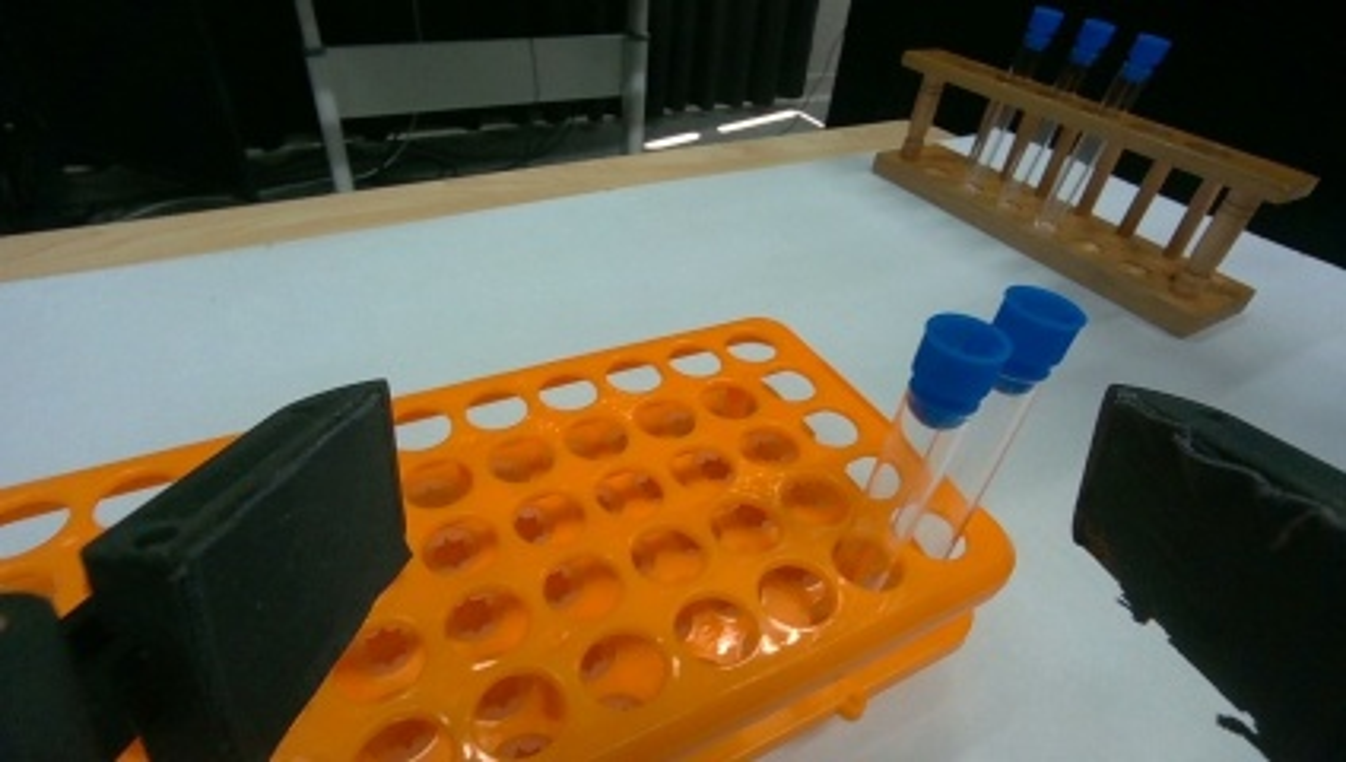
Input: What is the true length of the blue cap at pixel <966, 347>, not its size in pixels? (Unit: centimetres) Just the number.
Output: 2
Input: Which sits further from the lens, the wooden rack at pixel <1166, 280> or the blue cap at pixel <966, 347>?
Output: wooden rack
